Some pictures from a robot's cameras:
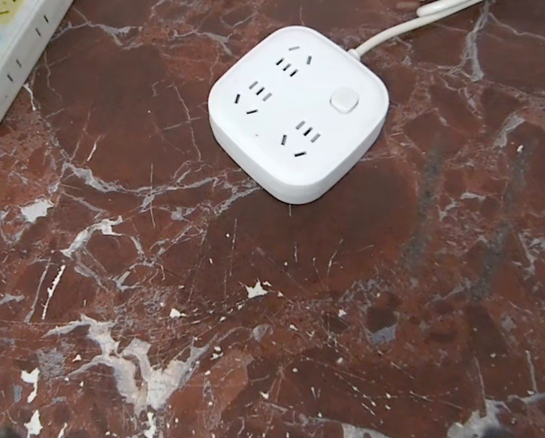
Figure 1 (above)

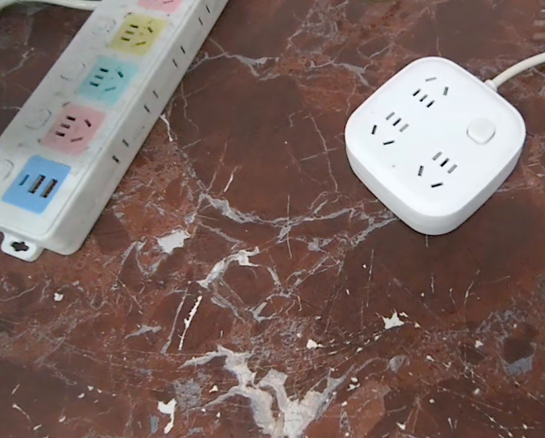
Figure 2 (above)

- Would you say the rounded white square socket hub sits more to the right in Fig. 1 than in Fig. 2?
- No
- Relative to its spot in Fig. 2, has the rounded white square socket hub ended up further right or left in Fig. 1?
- Left
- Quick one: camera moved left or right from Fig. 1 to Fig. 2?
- Left
